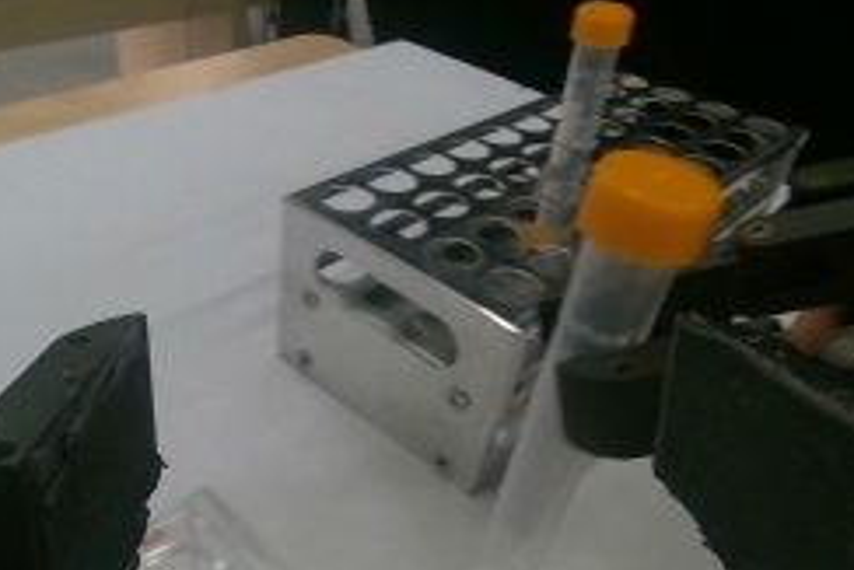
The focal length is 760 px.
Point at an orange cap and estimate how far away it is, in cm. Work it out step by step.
Position in the image: (652, 204)
Endpoints: (590, 187), (713, 228)
Size in pixels = √((713 − 590)² + (228 − 187)²) = 130 px
Actual size ≈ 2.0 cm
Depth = focal length × actual size ÷ size in pixels = 760 × 2.0 ÷ 130 = 11.7 cm
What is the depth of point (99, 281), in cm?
34.6
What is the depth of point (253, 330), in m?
0.325
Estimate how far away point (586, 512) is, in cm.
26.1
